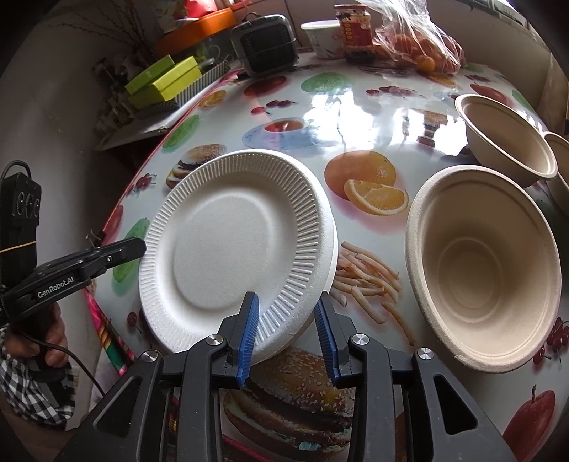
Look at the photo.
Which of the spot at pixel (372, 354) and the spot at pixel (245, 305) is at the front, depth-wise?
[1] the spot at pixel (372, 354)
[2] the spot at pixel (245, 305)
1
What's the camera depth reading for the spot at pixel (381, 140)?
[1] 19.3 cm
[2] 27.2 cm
1
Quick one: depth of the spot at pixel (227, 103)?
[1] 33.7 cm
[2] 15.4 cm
1
